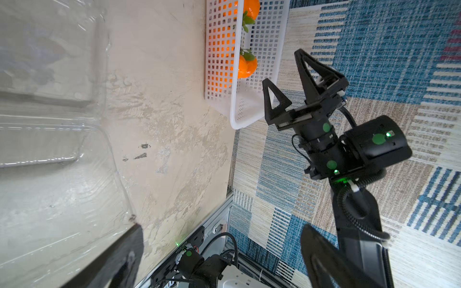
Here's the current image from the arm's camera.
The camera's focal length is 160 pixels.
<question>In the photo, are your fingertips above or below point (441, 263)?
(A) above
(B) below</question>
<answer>A</answer>
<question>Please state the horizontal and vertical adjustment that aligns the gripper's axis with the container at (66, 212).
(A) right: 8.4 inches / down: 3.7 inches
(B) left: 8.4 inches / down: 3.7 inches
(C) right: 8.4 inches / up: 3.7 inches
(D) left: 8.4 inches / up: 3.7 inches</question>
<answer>B</answer>
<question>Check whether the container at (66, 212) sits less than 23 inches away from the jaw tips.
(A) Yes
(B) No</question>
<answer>A</answer>
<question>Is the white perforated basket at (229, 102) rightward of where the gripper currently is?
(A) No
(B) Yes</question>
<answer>B</answer>
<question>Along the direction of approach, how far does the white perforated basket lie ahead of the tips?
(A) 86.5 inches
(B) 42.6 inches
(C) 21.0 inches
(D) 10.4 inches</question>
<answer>D</answer>
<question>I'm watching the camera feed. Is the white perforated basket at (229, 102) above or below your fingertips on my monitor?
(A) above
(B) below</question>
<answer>A</answer>
